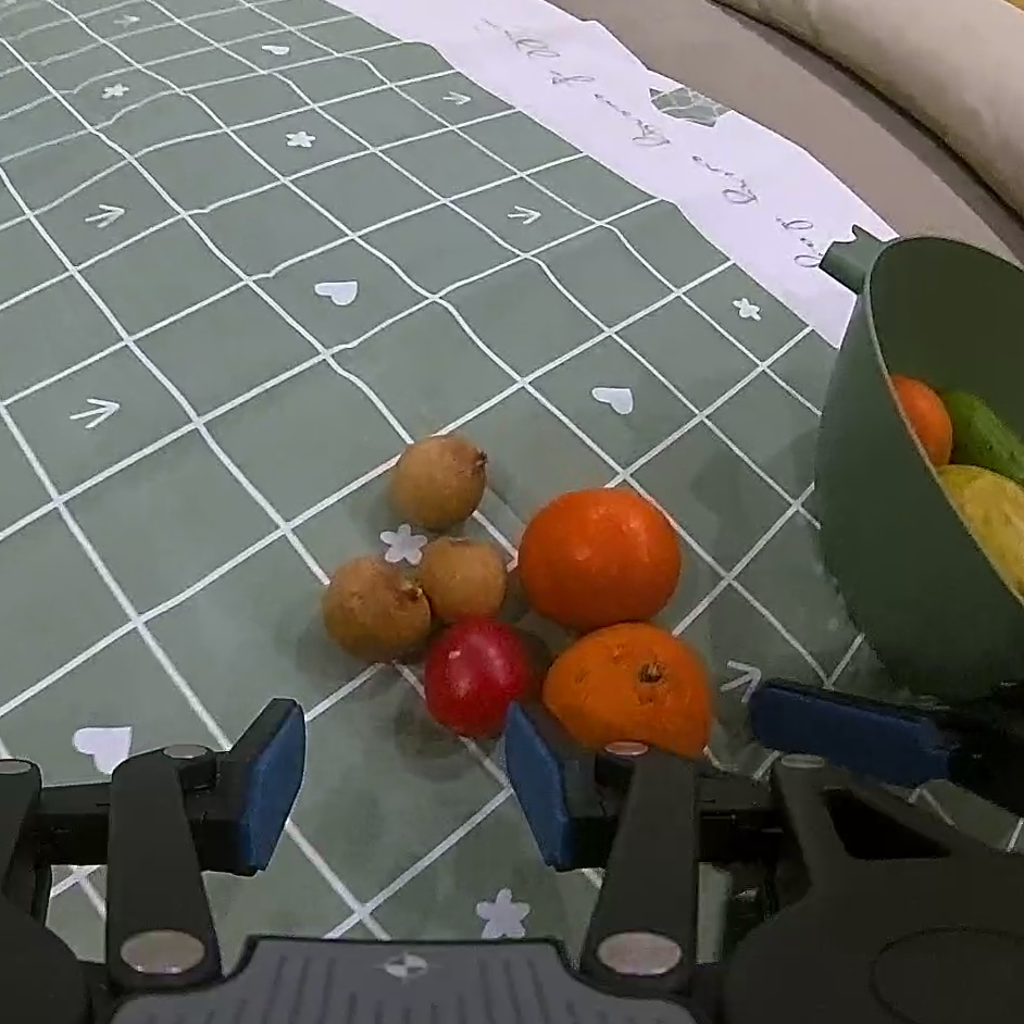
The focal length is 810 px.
(1) Which vertical edge of the frame is the closest one to the green bowl at x=945, y=315, right or left?
Solution: right
(2) In photo terms, if a rope tied to the yellow fruit at x=994, y=507 is pulled rightwards, does the yellow fruit at x=994, y=507 move toward the centre or away from the centre?
Solution: away from the centre
(3) If the green bowl at x=945, y=315 were nudged away from the picture's centre line, which way would it travel, left or right?
Solution: right
(4) Which horizontal direction in the image must a gripper holding the small red fruit at x=481, y=669 go to deliver it to the yellow fruit at x=994, y=507, left or right?
Solution: right
(5) If pixels are streamed from the bottom row upward, does the small red fruit at x=481, y=669 arrive before the yellow fruit at x=994, y=507?
Solution: yes
